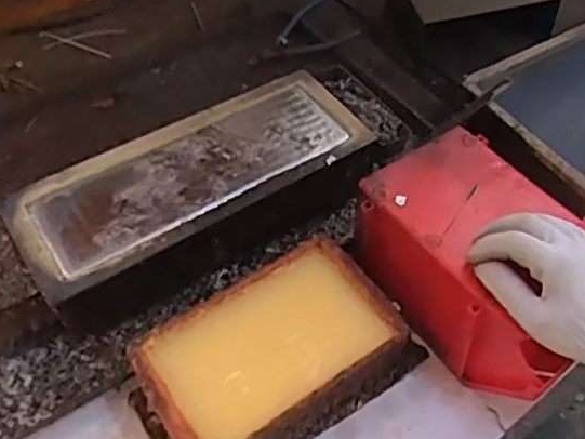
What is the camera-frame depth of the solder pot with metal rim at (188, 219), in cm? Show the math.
Edges: (31, 277), (355, 115)
Actual size parallel to the image plane ≈ 37.4 cm
Apparent size = sqrt((355 - 31)^2 + (277 - 115)^2) = 362 px
Focal length ≈ 660 px
Distance from the camera = focal length * actual size / apparent size = 660 * 37.4 / 362 = 68.2 cm
